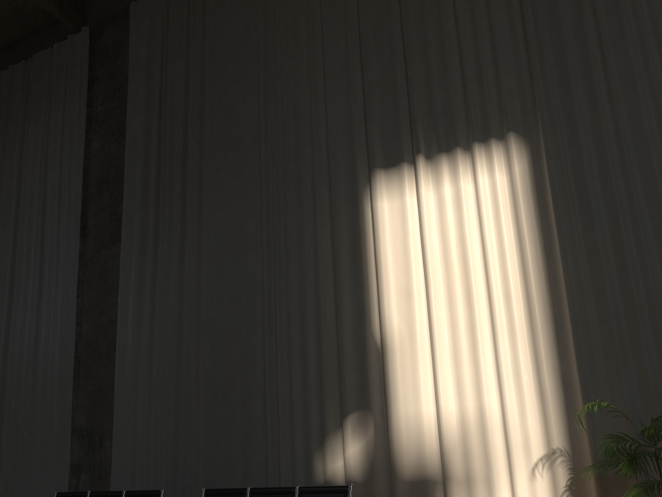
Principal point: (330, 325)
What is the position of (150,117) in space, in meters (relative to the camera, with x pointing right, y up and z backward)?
(-2.83, 3.26, -8.92)

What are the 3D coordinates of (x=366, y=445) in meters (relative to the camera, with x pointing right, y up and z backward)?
(0.39, -1.33, -6.29)

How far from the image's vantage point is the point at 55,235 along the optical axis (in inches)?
370

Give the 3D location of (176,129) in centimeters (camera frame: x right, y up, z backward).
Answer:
(-234, 297, -860)

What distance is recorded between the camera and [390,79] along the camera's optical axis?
7034mm

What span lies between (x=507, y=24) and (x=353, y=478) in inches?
213

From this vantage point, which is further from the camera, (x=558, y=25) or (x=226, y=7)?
(x=226, y=7)

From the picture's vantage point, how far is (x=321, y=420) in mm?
6596

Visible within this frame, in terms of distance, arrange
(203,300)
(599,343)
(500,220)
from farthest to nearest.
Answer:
(203,300), (500,220), (599,343)

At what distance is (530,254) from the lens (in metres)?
5.84

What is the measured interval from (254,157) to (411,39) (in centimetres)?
249

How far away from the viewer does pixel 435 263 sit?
20.8 feet

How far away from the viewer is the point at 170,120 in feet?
28.4

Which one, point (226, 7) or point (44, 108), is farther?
point (44, 108)

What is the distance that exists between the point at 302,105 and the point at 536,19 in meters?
2.96

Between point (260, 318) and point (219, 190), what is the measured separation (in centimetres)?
201

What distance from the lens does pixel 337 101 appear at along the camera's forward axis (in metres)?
7.31

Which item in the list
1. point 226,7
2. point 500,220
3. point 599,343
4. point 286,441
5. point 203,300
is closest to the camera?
point 599,343

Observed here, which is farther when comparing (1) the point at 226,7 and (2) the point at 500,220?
(1) the point at 226,7

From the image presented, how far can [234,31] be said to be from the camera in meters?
8.37

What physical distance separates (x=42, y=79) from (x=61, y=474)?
23.3ft

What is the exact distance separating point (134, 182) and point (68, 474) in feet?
14.7

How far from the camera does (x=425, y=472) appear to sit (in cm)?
594
